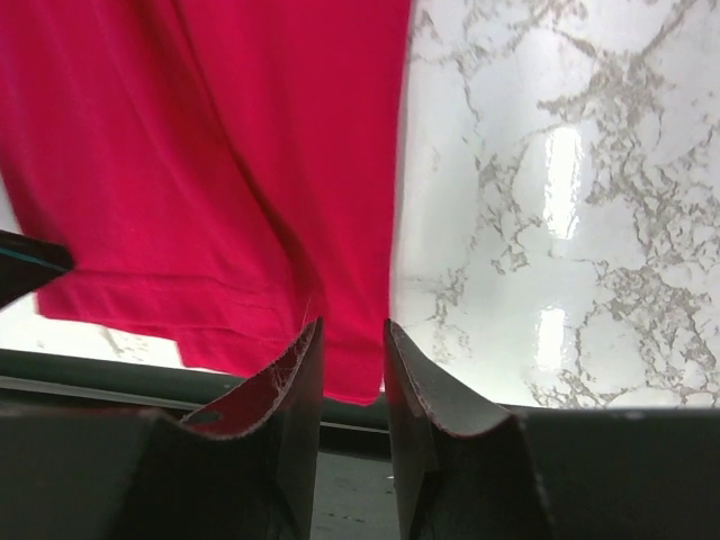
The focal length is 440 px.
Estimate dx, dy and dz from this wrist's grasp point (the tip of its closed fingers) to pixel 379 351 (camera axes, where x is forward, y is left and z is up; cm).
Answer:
(3.4, -1.1, -1.3)

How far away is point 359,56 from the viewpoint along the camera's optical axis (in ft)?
0.483

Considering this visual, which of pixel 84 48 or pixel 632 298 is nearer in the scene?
pixel 632 298

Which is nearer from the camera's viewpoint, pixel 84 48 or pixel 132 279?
pixel 84 48

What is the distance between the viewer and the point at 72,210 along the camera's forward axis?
0.201 m

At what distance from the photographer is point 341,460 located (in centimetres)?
20.8

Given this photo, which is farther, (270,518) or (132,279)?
(132,279)

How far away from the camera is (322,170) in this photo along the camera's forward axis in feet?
0.533

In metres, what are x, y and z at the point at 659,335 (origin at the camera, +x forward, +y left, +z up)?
(0.151, -0.105, -0.023)

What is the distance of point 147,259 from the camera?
0.644ft

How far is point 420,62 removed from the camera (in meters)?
0.146

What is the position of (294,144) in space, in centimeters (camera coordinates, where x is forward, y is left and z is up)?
(16.2, 2.4, 4.7)

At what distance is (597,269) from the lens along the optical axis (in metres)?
0.150

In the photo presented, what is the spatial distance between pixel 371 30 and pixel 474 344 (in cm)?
11.9

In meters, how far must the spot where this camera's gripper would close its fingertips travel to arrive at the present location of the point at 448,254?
0.047

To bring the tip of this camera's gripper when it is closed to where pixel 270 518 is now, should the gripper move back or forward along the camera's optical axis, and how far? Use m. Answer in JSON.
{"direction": "back", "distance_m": 0.083}

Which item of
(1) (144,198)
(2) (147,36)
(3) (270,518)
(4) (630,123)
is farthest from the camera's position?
(1) (144,198)

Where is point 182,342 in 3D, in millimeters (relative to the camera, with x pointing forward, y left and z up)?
(209, 83, -34)

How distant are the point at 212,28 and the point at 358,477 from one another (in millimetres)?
200

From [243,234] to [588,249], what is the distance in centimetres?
12.9

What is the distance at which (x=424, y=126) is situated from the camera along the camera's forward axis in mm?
152

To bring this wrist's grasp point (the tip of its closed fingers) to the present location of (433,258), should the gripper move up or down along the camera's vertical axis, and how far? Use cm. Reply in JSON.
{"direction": "up", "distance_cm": 2.6}

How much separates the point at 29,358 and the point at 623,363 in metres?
0.304

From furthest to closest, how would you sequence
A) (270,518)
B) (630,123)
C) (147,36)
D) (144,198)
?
1. (144,198)
2. (147,36)
3. (630,123)
4. (270,518)

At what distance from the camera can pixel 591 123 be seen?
137 mm

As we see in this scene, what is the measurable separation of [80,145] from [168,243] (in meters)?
0.058

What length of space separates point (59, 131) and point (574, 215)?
0.213 meters
